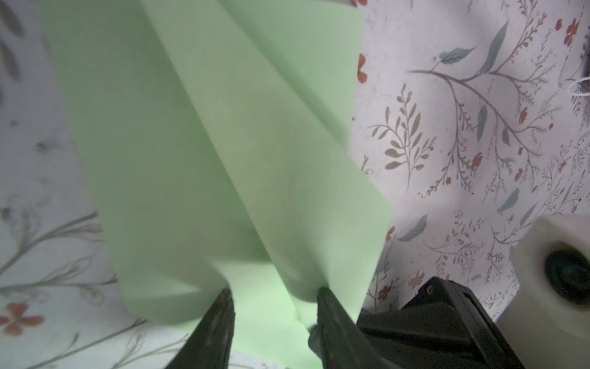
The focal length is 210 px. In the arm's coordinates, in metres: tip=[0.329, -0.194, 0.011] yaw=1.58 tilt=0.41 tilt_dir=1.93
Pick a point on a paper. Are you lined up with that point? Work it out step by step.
Paper: pixel (234, 197)
Spot straight below the gripper: (269, 288)
Error right in the image ≈ -0.014 m
Error up in the image ≈ 0.046 m
Image right, in the arm's axes = (cos(yaw), sin(yaw)) = (cos(1.58), sin(1.58)) = (-0.009, 1.000)
Image up, in the arm's axes = (-sin(yaw), cos(yaw)) = (-1.000, -0.009)
Move = error right * image right + error up * image up = -0.014 * (-0.009, 1.000) + 0.046 * (-1.000, -0.009) = (-0.046, -0.014) m
Goal = tip + move = (0.329, -0.194) + (-0.046, -0.014) = (0.283, -0.208) m
Distance to move = sqrt((-0.046)^2 + (-0.014)^2) = 0.048 m
Lined up (within 0.02 m)? 0.048 >= 0.02, so no
